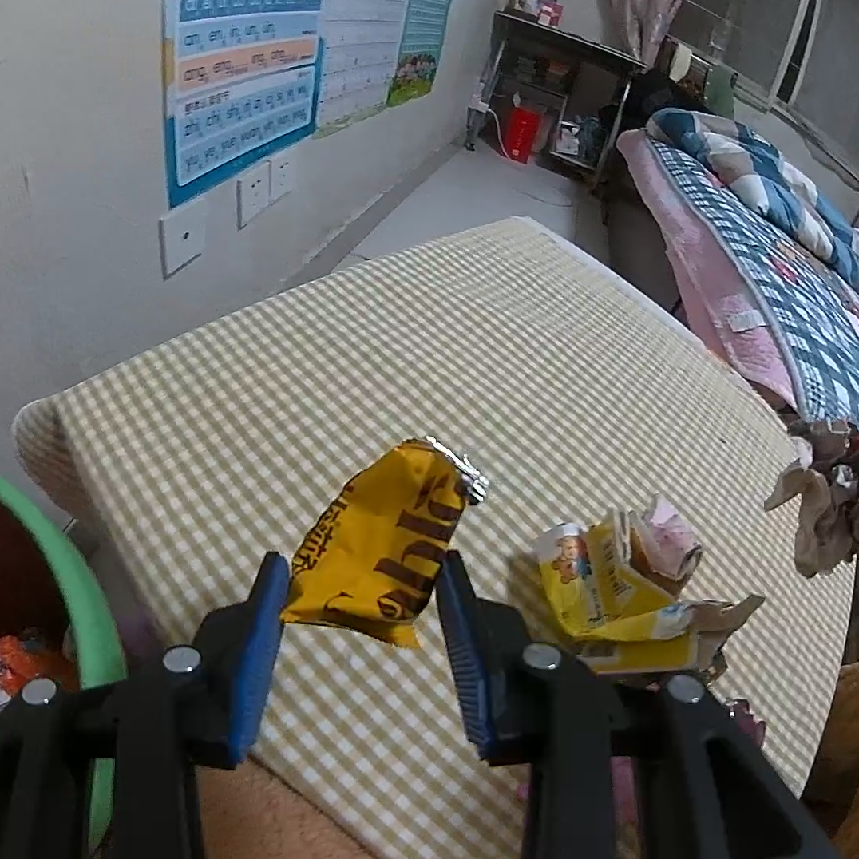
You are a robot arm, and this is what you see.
Q1. Give me the longest visible dimension of the yellow wrapper at (366, 569).
A1. 5.1 centimetres.

Q2. What's the camera depth reading for the yellow wrapper at (366, 569)?
A2. Around 12.1 centimetres.

